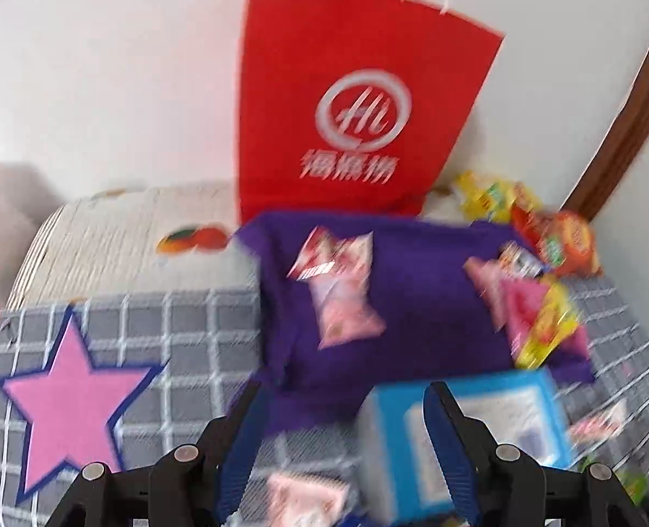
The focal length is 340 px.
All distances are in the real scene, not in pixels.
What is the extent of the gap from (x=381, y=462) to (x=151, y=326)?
223 mm

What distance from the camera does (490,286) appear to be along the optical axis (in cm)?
32.7

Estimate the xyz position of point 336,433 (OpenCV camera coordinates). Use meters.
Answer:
(0.008, 0.129, 0.230)

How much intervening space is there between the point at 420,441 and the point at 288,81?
29.3 centimetres

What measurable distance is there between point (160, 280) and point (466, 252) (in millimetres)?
354

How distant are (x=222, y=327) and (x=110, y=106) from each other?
31.2 cm

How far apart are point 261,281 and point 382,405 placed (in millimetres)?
150

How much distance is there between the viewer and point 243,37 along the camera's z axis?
0.717ft

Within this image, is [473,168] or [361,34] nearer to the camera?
[361,34]

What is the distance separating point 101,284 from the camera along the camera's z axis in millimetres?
292

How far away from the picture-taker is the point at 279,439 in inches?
8.72

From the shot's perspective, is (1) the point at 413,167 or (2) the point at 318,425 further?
(1) the point at 413,167

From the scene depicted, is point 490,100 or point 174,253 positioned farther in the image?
point 490,100

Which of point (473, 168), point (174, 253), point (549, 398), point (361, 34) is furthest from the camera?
point (473, 168)

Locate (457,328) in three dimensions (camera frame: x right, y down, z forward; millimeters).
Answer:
(136, 65, 317)

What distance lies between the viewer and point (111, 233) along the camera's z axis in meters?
0.347

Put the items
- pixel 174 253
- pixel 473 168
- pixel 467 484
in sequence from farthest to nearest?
1. pixel 473 168
2. pixel 174 253
3. pixel 467 484

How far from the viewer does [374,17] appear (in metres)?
0.218

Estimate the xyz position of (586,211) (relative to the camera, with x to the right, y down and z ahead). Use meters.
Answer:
(0.587, -0.140, 0.583)

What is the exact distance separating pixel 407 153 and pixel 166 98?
0.291 meters

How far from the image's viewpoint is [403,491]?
0.513 feet

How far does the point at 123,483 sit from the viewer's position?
0.060m

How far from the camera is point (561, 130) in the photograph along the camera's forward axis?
0.468m
